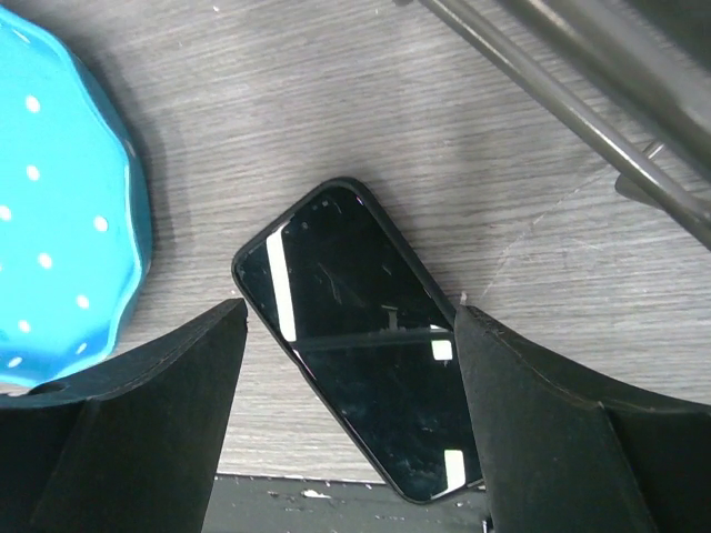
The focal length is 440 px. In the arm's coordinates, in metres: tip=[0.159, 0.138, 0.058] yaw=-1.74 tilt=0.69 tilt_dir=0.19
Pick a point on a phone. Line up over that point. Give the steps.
Phone: at (334, 280)
Where the gripper would land: (377, 286)
Gap right in the picture ≈ -0.020 m
Gap up in the picture ≈ 0.002 m
Picture right, in the arm's axes = (cos(yaw), sin(yaw)) = (cos(-1.74), sin(-1.74)) = (-0.168, -0.986)
Picture up, in the arm's axes = (-sin(yaw), cos(yaw)) = (0.986, -0.168)
Move = gap right × picture right + gap up × picture up = -0.020 × (-0.168, -0.986) + 0.002 × (0.986, -0.168) = (0.005, 0.019) m
New position = tip + move = (0.159, 0.138) + (0.005, 0.019) = (0.164, 0.157) m
Distance to move = √(0.005² + 0.019²) = 0.01965 m
Already lined up (within 0.02 m)? 0.01965 < 0.02, so yes
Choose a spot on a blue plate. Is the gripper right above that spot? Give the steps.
Blue plate: at (74, 211)
Where the gripper would land: (377, 286)
Gap right in the picture ≈ -0.155 m
Gap up in the picture ≈ 0.027 m
Picture right, in the arm's axes = (cos(yaw), sin(yaw)) = (cos(-1.74), sin(-1.74)) = (-0.168, -0.986)
Picture up, in the arm's axes = (-sin(yaw), cos(yaw)) = (0.986, -0.168)
Move = gap right × picture right + gap up × picture up = -0.155 × (-0.168, -0.986) + 0.027 × (0.986, -0.168) = (0.053, 0.148) m
New position = tip + move = (0.159, 0.138) + (0.053, 0.148) = (0.212, 0.286) m
Distance to move = √(0.053² + 0.148²) = 0.157 m
Lined up (within 0.02 m)? 0.157 ≥ 0.02, so no
